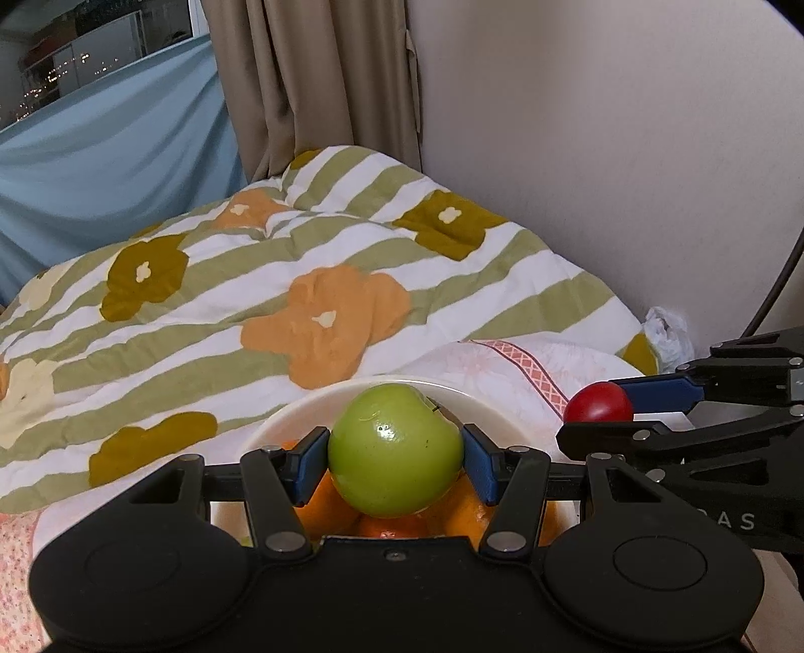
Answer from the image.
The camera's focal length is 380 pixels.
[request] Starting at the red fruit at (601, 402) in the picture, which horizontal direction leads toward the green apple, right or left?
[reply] Left.
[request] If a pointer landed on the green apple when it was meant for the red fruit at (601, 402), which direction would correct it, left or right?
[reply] Right.
